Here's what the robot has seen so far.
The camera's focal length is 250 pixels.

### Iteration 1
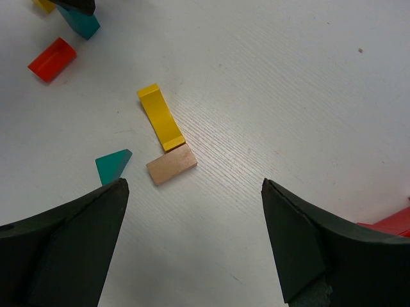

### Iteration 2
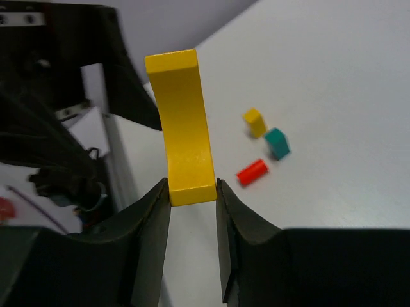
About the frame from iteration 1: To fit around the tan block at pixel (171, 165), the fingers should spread 2.7 cm.
